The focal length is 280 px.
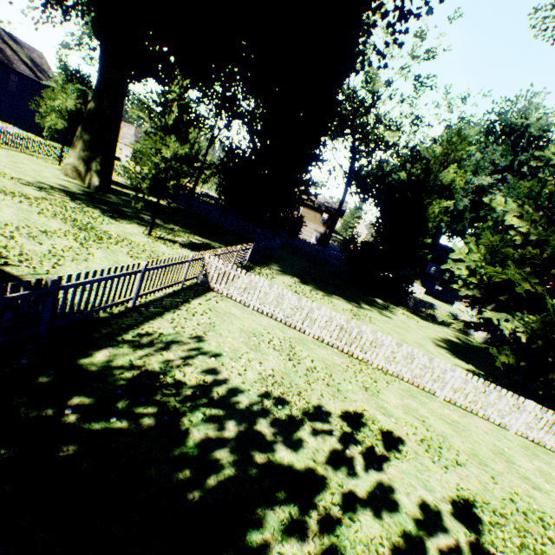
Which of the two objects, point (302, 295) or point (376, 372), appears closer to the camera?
point (376, 372)

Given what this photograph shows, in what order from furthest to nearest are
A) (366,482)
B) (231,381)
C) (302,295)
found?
(302,295), (231,381), (366,482)

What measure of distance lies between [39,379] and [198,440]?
274 cm

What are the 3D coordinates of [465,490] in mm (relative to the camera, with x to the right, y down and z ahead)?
(4041, 4582, 5973)

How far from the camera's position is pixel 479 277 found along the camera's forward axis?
1286 cm

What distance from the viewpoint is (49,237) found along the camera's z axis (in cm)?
966

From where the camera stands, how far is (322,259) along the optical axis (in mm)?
38438

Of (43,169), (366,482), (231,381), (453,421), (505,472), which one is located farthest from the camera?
(43,169)

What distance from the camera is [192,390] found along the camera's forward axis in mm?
5473

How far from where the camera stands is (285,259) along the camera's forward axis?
2731 cm

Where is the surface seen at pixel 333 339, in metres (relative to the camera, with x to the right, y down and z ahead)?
(2.06, 2.28, 10.21)

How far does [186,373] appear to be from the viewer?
597cm

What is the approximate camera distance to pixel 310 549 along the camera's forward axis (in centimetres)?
372

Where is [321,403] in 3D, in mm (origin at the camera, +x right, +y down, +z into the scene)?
(1080, 3112, 6844)

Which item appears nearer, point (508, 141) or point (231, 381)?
point (231, 381)

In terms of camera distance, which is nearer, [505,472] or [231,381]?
[231,381]

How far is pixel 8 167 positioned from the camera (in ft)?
53.4

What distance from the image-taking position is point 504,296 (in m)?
12.4

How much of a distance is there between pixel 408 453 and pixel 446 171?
2372 cm

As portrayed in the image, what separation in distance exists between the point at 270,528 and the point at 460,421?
26.0 feet

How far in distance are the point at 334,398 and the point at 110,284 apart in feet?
20.2

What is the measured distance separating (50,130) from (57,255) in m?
21.0

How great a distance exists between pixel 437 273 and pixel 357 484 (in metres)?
57.8
